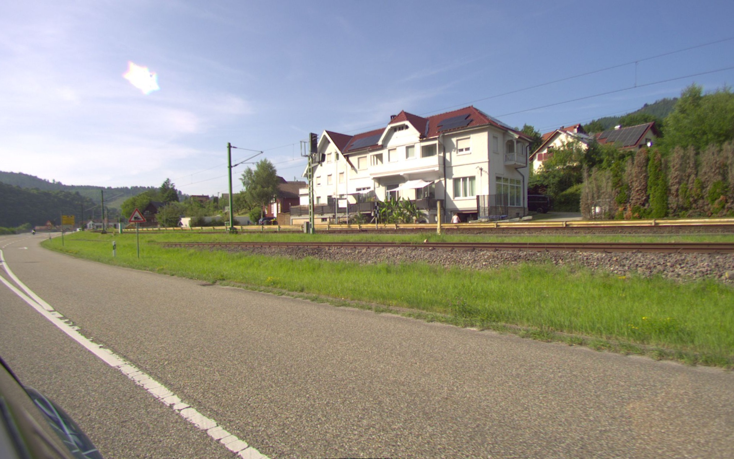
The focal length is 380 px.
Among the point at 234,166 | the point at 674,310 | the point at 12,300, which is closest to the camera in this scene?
the point at 674,310

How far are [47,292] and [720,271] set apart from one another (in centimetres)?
1584

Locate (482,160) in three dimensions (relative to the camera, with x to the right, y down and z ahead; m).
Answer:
(10.92, -5.95, 34.45)

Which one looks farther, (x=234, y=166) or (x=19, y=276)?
(x=234, y=166)

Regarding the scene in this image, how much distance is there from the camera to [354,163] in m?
45.5

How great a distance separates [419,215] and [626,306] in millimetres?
29989

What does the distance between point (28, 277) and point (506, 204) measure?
98.1 ft

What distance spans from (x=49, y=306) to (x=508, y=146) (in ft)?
126

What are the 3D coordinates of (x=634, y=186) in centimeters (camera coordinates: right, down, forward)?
(1596, -234, 2233)

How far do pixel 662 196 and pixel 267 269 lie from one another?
21.6 m

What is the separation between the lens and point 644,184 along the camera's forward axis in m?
21.9

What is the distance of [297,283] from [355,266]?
2.84 meters

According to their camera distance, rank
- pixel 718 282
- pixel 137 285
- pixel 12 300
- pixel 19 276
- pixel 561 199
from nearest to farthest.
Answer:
1. pixel 718 282
2. pixel 12 300
3. pixel 137 285
4. pixel 19 276
5. pixel 561 199

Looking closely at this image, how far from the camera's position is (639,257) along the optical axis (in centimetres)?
844

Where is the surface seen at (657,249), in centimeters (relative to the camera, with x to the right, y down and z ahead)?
(702, 50, 905)

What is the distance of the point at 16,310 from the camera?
312 inches

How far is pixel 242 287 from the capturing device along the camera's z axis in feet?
35.1

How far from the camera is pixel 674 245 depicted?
1004 centimetres

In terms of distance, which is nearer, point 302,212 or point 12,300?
point 12,300

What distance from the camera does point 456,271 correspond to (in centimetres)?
1013

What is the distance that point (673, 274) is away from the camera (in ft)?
25.2

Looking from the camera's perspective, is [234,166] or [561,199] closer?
[234,166]

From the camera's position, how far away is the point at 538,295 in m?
7.00
